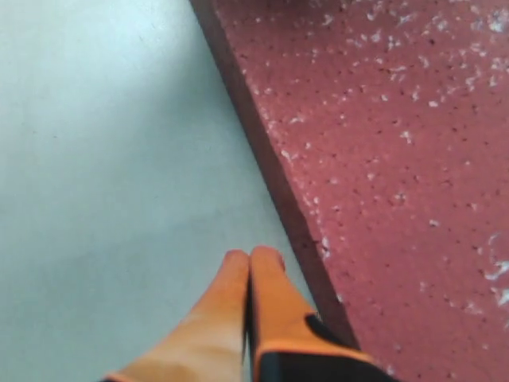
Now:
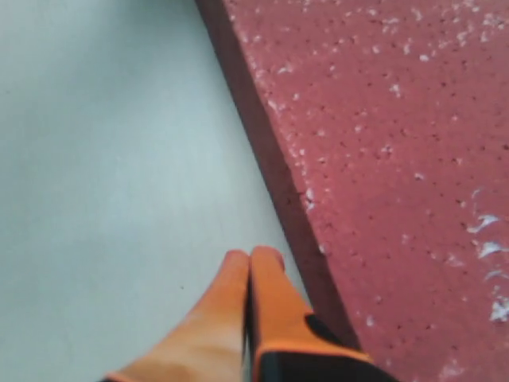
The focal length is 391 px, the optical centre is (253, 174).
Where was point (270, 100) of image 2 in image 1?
[283, 150]
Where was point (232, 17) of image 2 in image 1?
[244, 71]
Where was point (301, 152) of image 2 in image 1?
[315, 200]
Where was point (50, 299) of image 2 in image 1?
[76, 350]
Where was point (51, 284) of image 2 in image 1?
[76, 335]
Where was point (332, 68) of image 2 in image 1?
[342, 117]
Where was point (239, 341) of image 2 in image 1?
on the gripper
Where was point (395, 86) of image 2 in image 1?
[406, 133]
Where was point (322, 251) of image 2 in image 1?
[340, 300]
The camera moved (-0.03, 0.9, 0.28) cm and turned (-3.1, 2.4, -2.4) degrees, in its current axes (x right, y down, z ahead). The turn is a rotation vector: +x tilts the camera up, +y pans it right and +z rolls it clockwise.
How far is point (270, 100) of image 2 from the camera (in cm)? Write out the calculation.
Same point in image 1: (283, 150)
Lens distortion: small
Corrected for the turn = (283, 150) rotated by (3.1, -2.4, 2.4) degrees = (268, 130)
Disparity in y = 130 - 100 = 30 px
Pixels from centre = 130 - 174 = -44 px
Depth = (focal length × move down - pixels from centre × move ahead) / disparity = (391 × 0.9 - (-44) × 0.28) / 30 = (351.9 - (-12.32)) / 30 = 364.22 / 30 = 12.1 cm
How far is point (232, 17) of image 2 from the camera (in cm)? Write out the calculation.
Same point in image 1: (244, 71)
Lens distortion: small
Corrected for the turn = (244, 71) rotated by (3.1, -2.4, 2.4) degrees = (232, 47)
Disparity in y = 47 - 17 = 30 px
Pixels from centre = 47 - 174 = -127 px
Depth = (focal length × move down - pixels from centre × move ahead) / disparity = (391 × 0.9 - (-127) × 0.28) / 30 = (351.9 - (-35.56)) / 30 = 387.46 / 30 = 12.9 cm
